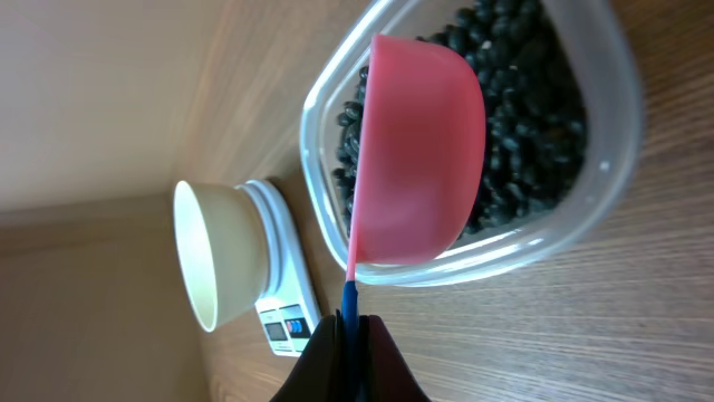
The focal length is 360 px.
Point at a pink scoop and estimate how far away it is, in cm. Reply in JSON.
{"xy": [422, 143], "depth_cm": 8.8}
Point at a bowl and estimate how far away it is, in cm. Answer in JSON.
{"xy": [489, 252], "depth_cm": 12.9}
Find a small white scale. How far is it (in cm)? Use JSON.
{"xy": [286, 306], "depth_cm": 41.1}
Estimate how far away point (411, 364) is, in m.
0.286
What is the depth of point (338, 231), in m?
0.211
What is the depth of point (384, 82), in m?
0.088
